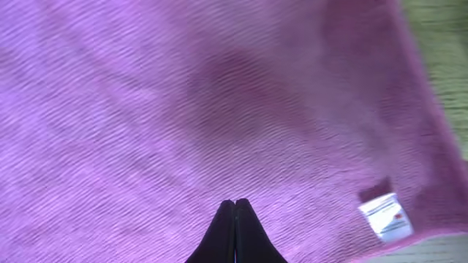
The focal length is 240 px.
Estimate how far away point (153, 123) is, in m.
0.117
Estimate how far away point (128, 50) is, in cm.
10.8
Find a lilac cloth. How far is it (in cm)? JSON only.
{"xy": [186, 104], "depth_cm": 11.9}
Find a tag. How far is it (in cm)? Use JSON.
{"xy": [382, 210], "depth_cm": 16.1}
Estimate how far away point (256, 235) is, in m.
0.064
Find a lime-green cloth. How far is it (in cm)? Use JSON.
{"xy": [436, 17], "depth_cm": 12.9}
